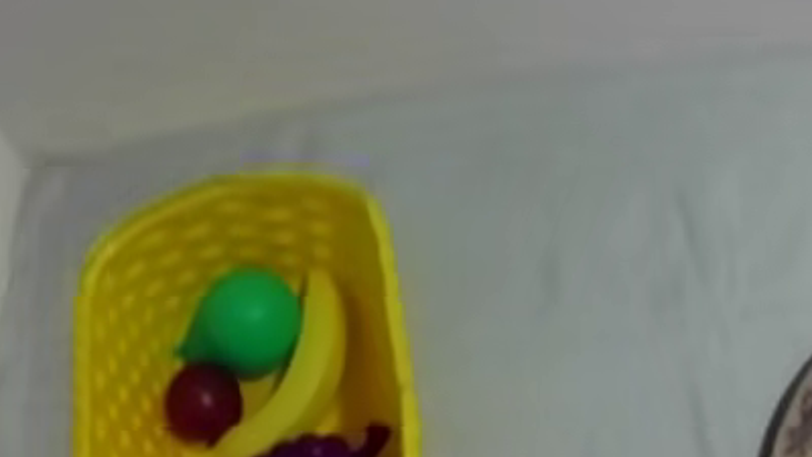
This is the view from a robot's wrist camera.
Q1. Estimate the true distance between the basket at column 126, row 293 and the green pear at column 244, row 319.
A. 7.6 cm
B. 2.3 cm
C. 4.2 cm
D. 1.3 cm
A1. A

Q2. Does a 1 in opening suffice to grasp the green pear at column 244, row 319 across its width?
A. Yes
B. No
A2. B

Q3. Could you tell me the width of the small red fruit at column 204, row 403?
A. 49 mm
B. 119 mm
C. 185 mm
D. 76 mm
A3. A

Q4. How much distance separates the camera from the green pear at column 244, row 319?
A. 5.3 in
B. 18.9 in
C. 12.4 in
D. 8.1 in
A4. B

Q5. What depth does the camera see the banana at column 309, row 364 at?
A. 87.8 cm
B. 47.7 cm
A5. B

